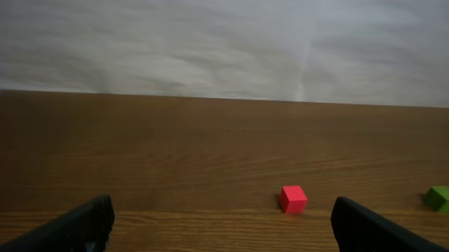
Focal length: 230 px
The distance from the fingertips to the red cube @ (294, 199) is 23 centimeters.
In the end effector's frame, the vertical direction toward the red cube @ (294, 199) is down.
